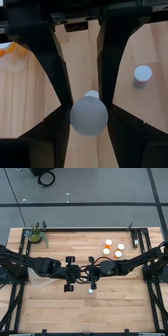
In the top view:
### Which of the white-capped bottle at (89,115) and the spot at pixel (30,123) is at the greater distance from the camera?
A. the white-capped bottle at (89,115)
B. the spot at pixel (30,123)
B.

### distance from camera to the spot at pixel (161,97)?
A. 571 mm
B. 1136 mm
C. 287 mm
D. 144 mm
C.

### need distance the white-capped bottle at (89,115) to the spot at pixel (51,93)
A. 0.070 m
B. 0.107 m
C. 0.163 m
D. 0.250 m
D.

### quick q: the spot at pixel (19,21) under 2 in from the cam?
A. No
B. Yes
A.

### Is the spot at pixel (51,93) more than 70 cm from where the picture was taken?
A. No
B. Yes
A.

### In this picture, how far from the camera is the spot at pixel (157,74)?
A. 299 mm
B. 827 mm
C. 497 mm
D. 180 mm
A.

